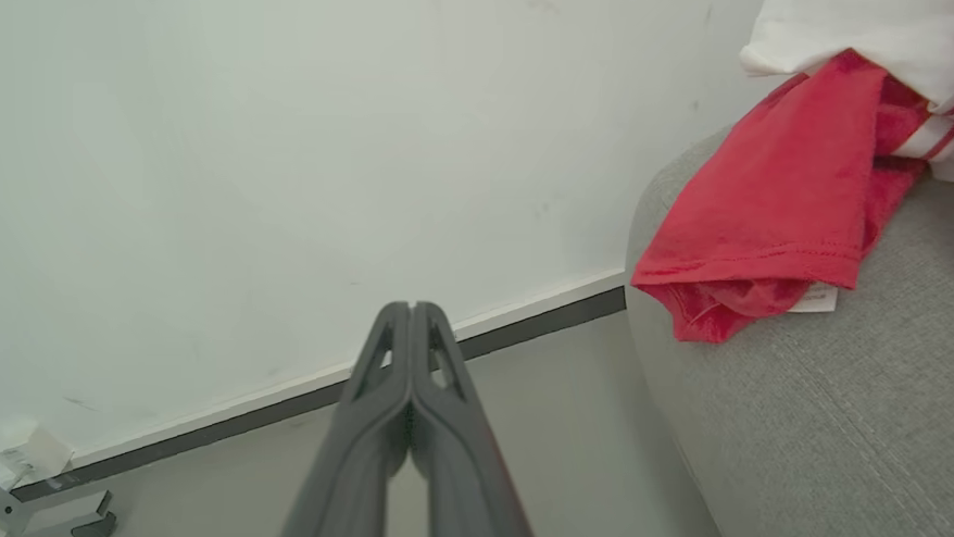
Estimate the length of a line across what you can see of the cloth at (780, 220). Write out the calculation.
True size ≈ 15.3 cm
Edges: (698, 340), (885, 70)
Size in pixels = sqrt((885 - 698)^2 + (340 - 70)^2) = 328 px
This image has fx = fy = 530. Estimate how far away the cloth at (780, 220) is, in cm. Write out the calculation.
Distance from the camera = focal length * true size / size in pixels = 530 * 15.3 / 328 = 24.7 cm
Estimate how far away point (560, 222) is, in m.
0.69
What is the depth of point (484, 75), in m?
0.59
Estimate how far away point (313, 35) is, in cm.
56.7
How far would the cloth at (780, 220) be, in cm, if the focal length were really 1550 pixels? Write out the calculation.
Distance from the camera = focal length * true size / size in pixels = 1550 * 15.3 / 328 = 72.3 cm
